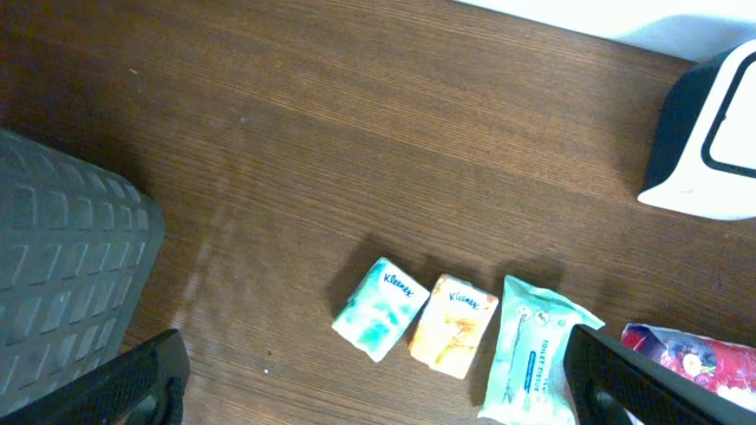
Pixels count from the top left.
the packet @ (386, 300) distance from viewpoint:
32.7 cm
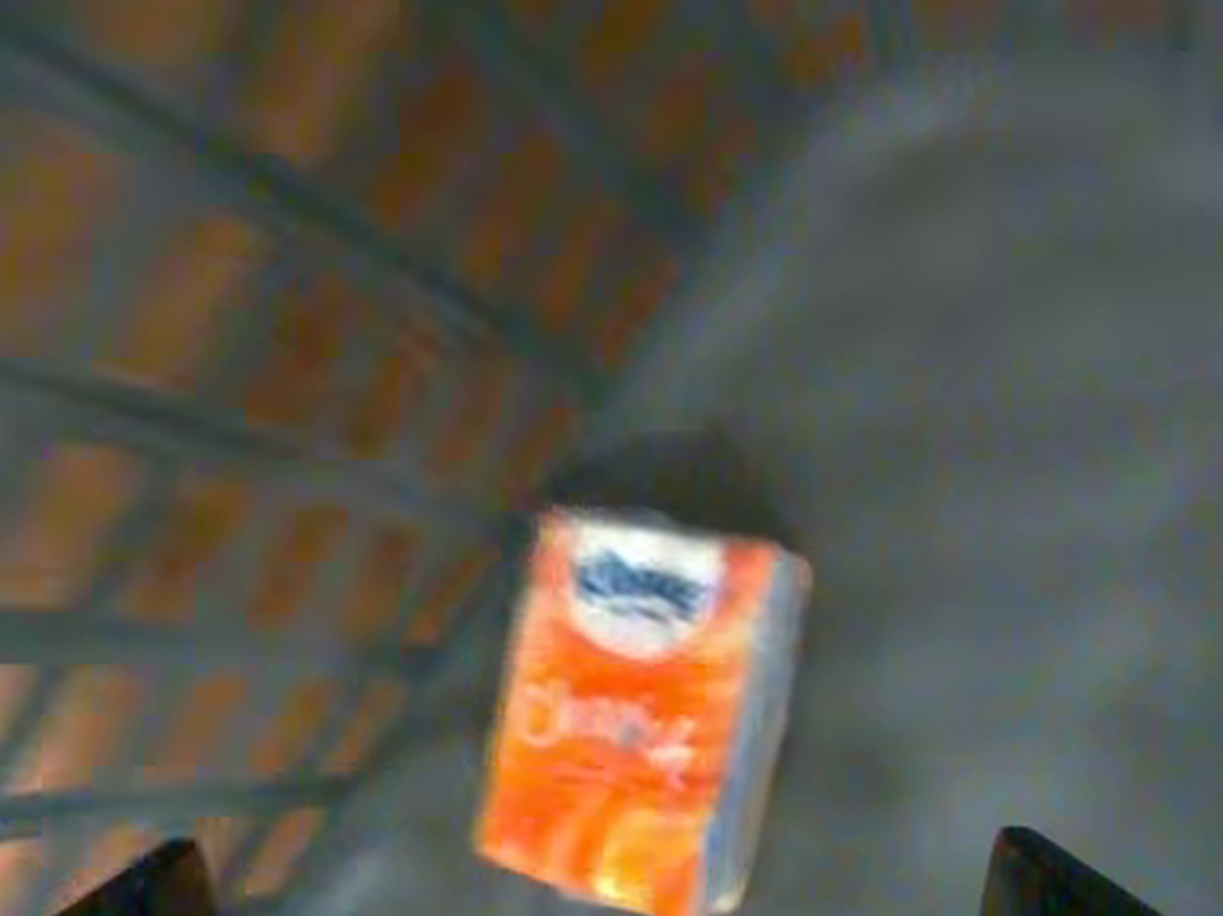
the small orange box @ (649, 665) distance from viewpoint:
20.4 cm
